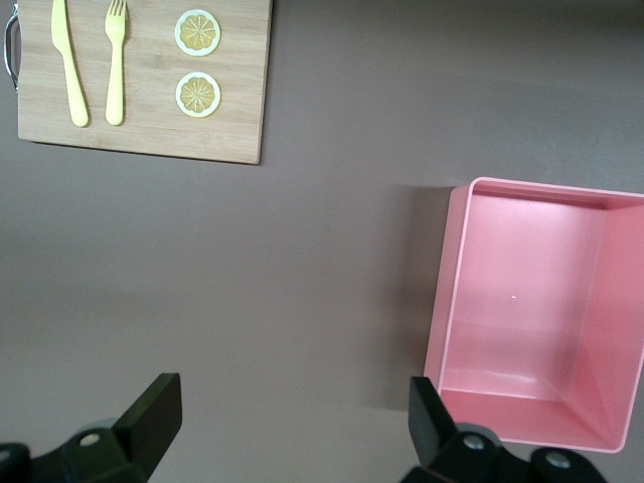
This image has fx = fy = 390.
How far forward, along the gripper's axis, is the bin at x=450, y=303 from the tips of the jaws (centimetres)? To be level with the bin at x=450, y=303, the gripper must still advance 30.1 centimetres.
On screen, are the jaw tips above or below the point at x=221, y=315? The jaw tips appear below the point at x=221, y=315 in the 2D image.
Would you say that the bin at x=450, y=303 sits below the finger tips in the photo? No.
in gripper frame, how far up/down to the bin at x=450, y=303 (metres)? The gripper's vertical error to the bin at x=450, y=303, expressed in its own frame, is 0.048 metres down.
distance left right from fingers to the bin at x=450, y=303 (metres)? Measured sideways from the fingers, the position of the bin at x=450, y=303 is 0.166 metres right.
